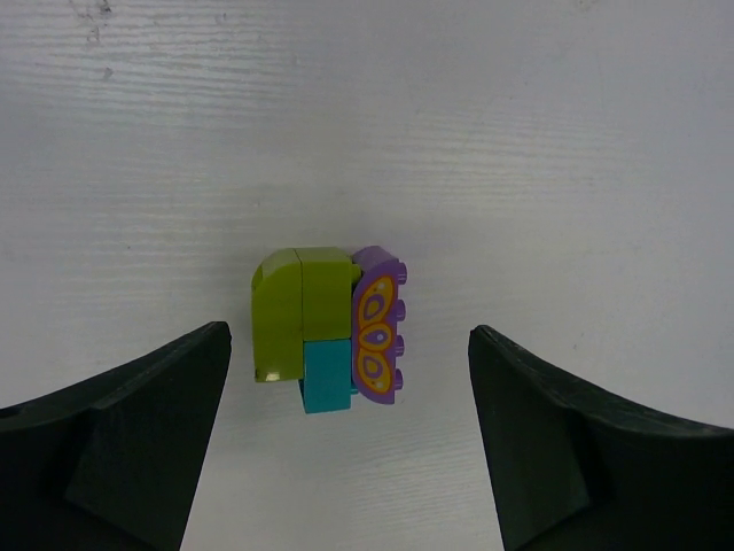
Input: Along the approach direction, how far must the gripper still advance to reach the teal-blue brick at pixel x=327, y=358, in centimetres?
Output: 0.7 cm
